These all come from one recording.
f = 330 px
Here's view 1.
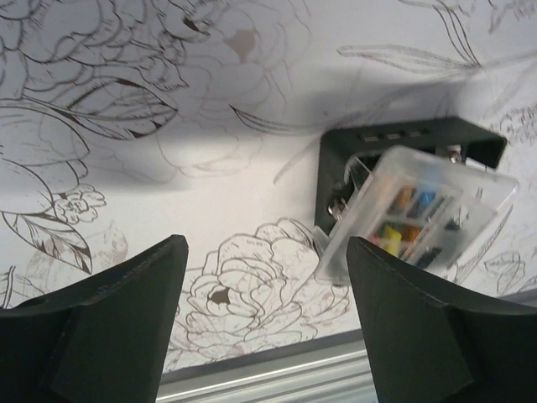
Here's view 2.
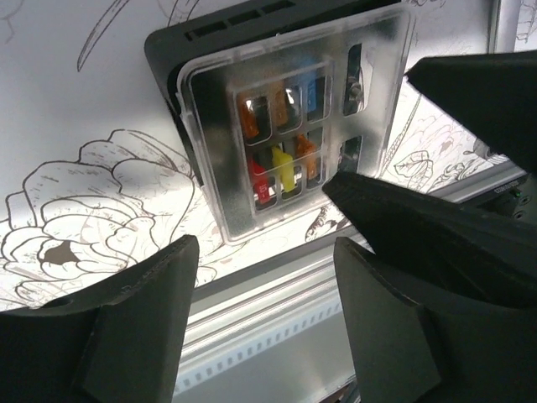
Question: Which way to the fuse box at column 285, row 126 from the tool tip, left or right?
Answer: right

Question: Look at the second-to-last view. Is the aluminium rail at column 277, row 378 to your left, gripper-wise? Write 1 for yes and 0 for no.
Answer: 0

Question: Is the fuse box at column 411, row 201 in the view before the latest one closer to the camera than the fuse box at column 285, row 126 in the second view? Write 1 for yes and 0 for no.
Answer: 0

